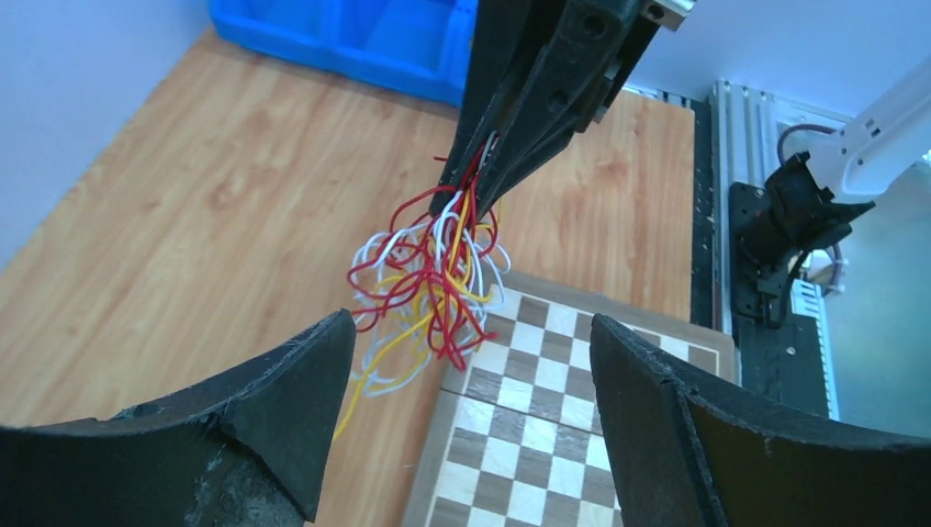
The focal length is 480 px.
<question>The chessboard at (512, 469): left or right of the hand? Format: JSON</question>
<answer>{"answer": "right"}</answer>
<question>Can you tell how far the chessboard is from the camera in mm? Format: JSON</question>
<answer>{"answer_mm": 419}</answer>
